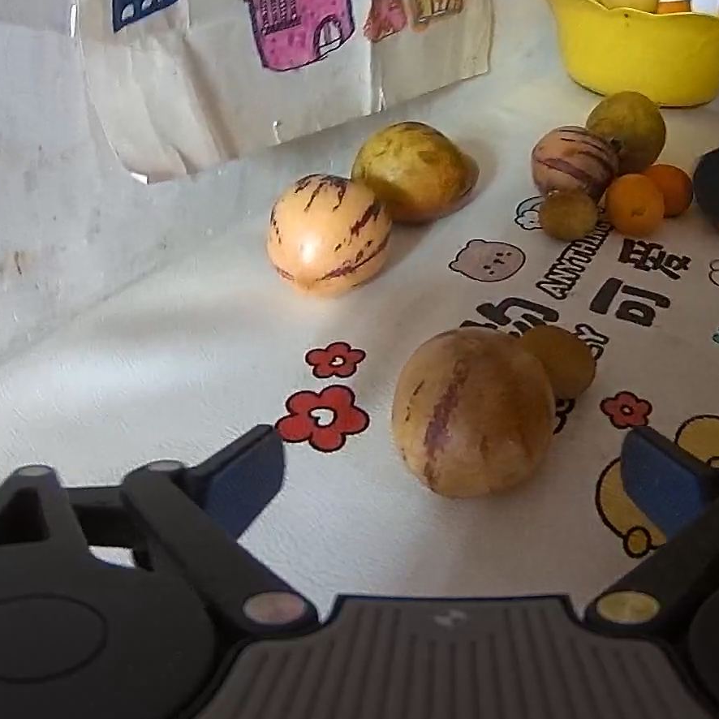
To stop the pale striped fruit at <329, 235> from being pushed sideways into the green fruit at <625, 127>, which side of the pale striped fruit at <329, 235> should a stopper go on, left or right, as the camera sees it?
right
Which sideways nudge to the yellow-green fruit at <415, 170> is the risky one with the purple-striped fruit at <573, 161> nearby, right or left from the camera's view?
right
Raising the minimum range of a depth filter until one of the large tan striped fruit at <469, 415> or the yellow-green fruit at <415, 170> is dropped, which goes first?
the large tan striped fruit
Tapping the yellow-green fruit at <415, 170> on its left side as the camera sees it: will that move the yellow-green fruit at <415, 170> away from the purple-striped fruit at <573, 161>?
no
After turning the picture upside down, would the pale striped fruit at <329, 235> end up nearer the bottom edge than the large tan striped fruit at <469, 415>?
yes
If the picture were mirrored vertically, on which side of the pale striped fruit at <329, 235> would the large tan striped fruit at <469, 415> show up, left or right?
right
